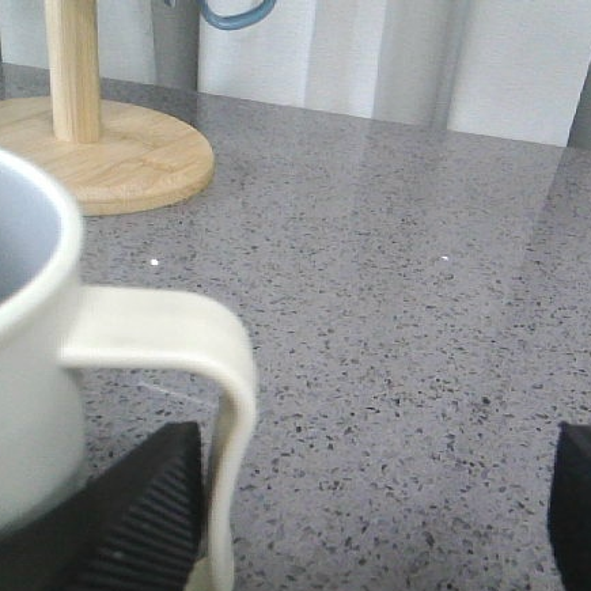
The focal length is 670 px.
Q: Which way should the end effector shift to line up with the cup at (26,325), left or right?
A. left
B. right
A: A. left
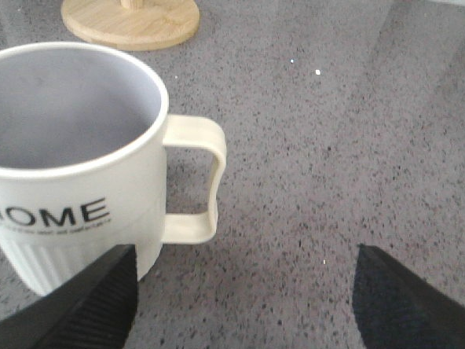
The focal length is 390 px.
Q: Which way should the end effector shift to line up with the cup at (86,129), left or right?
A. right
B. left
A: B. left
